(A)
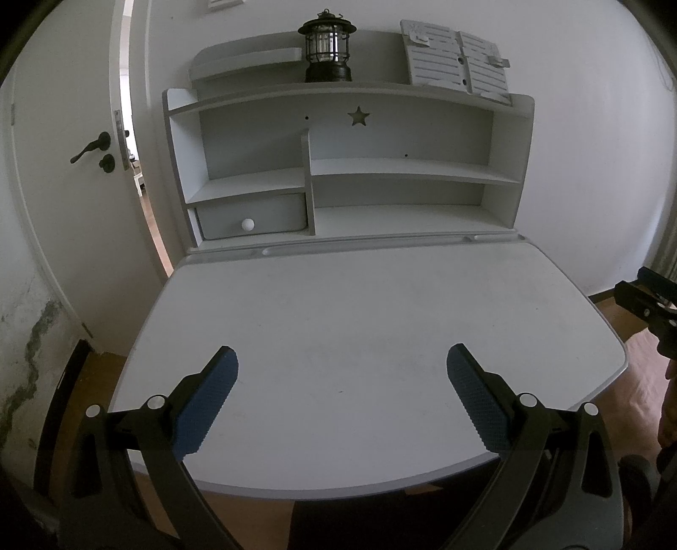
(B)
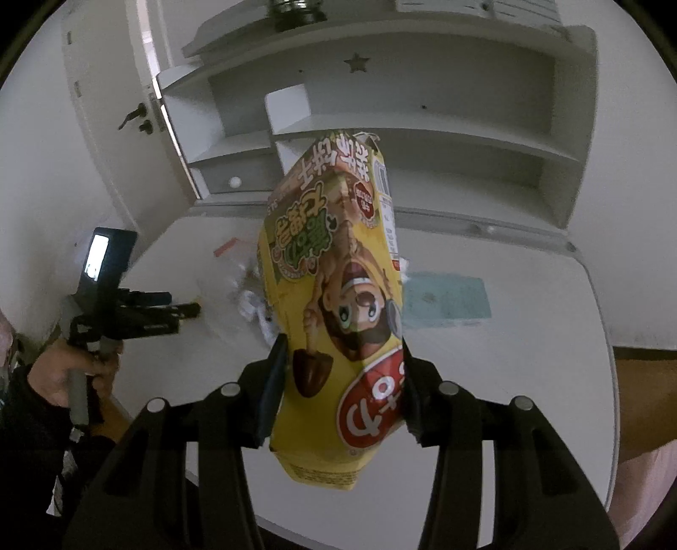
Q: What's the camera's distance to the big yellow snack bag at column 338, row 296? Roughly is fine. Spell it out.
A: Eighty-five millimetres.
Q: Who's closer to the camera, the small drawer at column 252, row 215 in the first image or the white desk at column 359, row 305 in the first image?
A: The white desk.
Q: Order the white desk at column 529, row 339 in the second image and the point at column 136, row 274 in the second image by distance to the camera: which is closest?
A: The white desk at column 529, row 339 in the second image.
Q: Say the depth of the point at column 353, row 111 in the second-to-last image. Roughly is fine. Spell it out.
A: Five hundred eight millimetres.
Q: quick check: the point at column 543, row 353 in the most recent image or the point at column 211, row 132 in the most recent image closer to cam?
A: The point at column 543, row 353 in the most recent image.
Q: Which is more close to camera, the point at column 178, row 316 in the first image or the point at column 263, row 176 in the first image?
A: The point at column 178, row 316 in the first image.
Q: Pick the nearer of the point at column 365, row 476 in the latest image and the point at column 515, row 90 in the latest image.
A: The point at column 365, row 476 in the latest image.
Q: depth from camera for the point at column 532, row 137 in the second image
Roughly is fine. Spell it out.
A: Two hundred eighty-one millimetres.
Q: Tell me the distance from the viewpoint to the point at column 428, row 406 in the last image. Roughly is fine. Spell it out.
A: Seventy-two millimetres.
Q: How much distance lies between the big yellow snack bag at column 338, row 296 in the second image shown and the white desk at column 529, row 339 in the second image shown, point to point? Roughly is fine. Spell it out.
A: Two hundred twenty-nine millimetres.
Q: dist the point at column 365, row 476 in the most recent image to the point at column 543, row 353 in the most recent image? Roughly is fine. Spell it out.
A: One hundred ninety-six millimetres.
